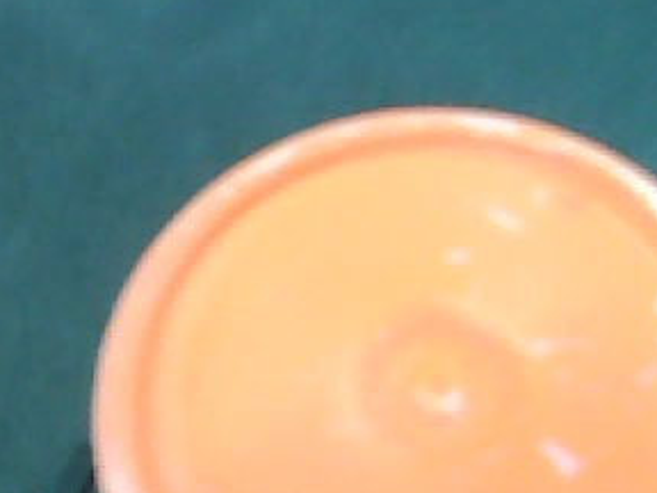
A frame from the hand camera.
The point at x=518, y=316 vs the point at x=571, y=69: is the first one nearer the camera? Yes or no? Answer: yes
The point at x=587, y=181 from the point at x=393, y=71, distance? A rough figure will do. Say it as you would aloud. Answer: three hundred one millimetres
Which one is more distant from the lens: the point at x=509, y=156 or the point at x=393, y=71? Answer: the point at x=393, y=71
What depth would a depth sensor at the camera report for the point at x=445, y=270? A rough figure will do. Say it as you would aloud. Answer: eighty-two millimetres
